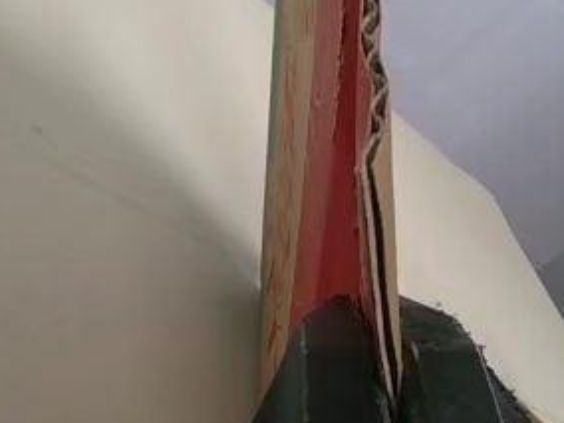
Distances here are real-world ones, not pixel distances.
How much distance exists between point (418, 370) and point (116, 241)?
237 mm

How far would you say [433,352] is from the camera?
0.072 metres

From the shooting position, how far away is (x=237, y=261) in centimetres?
35.8

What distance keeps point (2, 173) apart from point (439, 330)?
0.736ft

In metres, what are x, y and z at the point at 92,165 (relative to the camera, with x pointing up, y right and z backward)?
(0.018, -0.076, -0.317)

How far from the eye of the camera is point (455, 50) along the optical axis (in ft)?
2.931

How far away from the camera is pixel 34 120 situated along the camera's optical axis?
0.998ft

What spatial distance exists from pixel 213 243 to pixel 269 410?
284mm

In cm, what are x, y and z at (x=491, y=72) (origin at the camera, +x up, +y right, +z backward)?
(16.2, 24.5, -91.4)

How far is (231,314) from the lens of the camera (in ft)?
1.057

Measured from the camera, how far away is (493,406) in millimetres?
67

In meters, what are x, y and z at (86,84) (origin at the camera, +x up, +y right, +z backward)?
(0.057, -0.087, -0.355)

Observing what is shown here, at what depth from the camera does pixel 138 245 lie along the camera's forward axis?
1.002 feet

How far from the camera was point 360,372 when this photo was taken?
70 millimetres

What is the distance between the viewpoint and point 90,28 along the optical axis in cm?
39.5

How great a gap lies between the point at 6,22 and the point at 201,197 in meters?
0.113
